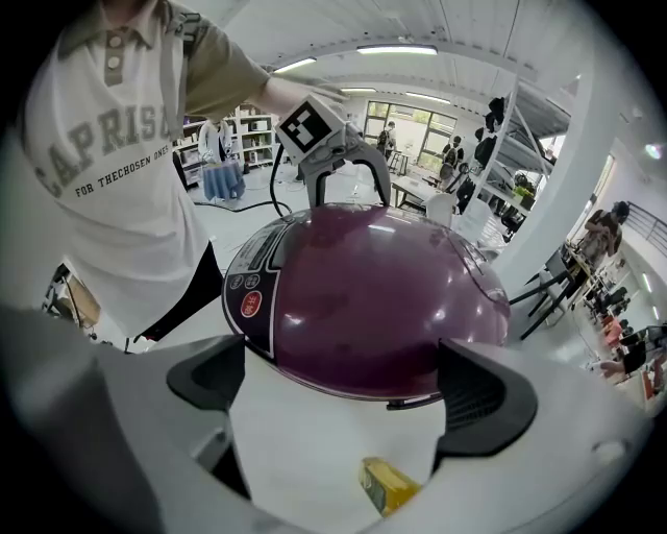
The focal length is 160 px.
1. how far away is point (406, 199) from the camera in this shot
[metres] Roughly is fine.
2.04 m
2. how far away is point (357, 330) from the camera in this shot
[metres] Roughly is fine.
0.10 m
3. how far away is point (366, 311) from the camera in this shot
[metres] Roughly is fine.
0.10 m
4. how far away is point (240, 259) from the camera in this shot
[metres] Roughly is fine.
0.17 m
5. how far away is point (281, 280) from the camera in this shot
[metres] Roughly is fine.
0.13 m
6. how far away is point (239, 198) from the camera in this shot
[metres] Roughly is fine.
2.34 m
